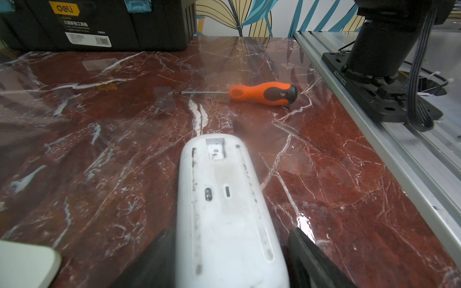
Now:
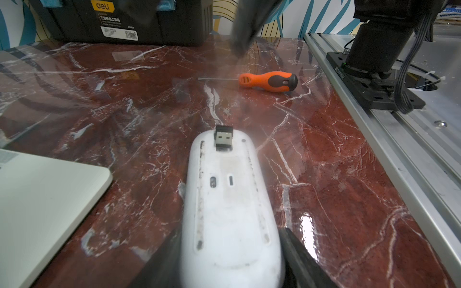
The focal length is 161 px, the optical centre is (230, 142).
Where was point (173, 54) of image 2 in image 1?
[152, 62]
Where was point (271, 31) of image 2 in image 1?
[259, 30]
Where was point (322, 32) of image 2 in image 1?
[313, 30]
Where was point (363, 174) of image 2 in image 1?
[393, 218]
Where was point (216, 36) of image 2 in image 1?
[201, 37]
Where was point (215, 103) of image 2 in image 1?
[203, 124]
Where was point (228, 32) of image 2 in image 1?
[214, 33]
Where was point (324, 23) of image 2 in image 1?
[315, 19]
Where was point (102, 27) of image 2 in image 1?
[67, 33]
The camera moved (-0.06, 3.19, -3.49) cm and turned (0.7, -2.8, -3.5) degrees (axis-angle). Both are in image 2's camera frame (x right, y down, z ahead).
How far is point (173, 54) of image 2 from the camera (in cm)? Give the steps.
Same point in image 1: (152, 62)
Lens distortion: small, but non-square pixels can throw off triangulation
Depth by eye ≈ 36.2 cm
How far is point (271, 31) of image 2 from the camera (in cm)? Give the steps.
Same point in image 1: (259, 30)
Lens distortion: small, but non-square pixels can throw off triangulation
Depth by eye ≈ 52.9 cm
